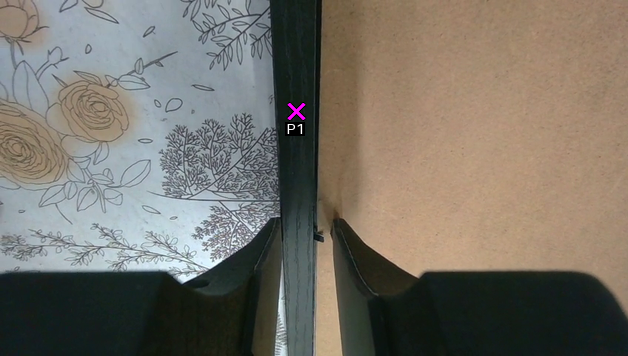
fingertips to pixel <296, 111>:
0.051 metres
